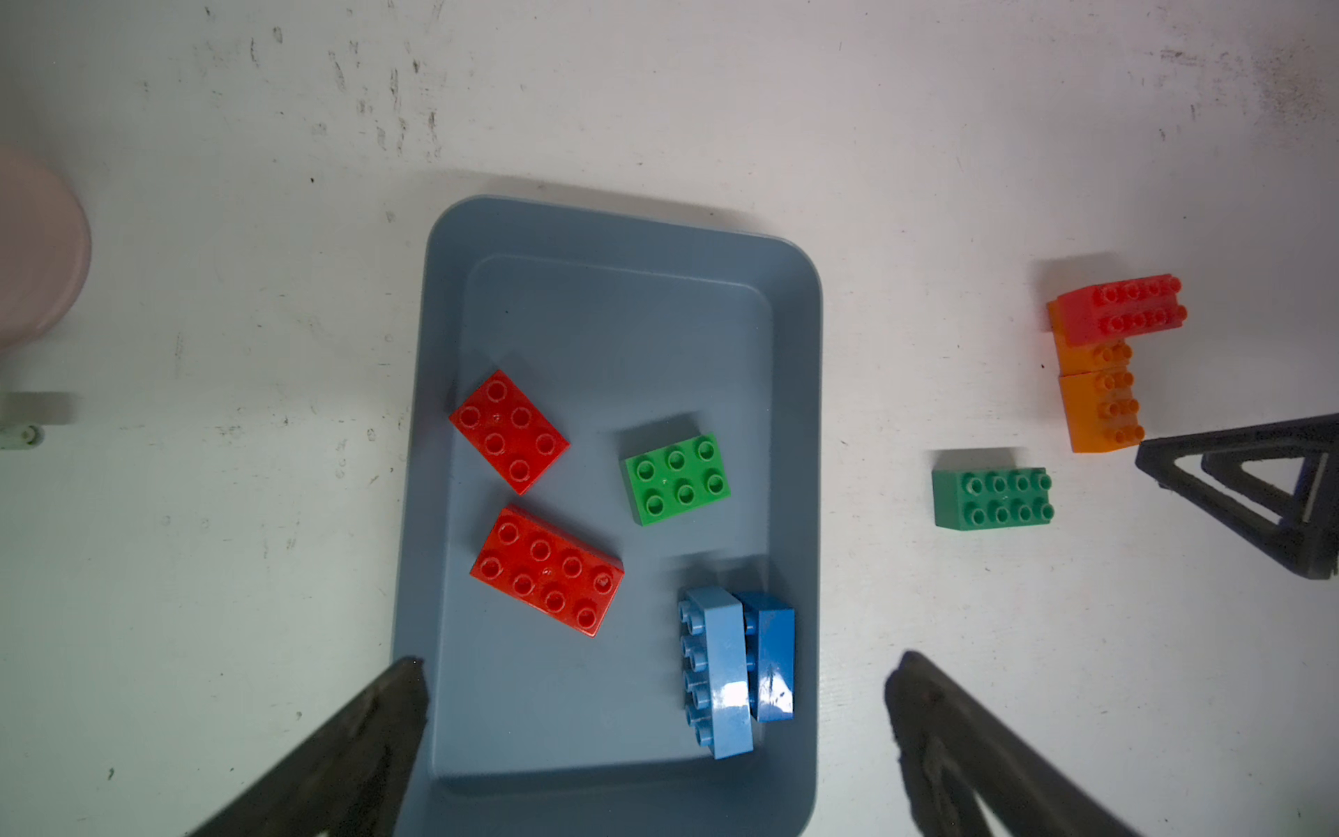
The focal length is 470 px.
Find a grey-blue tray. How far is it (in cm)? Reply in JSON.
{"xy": [653, 326], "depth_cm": 25.7}
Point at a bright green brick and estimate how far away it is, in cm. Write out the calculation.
Location: (676, 478)
Edge pixels: (631, 493), (722, 464)
Size in the image = √((722 - 631)² + (493 - 464)²) = 96 px
Actual size ≈ 4.8 cm
Depth = focal length · actual size / size in the image = 470 · 4.8 / 96 = 23.5 cm
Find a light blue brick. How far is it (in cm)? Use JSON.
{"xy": [708, 608], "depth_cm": 21.8}
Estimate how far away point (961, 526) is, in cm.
27.0
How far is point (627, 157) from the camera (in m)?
0.264
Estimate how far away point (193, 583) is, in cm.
20.7
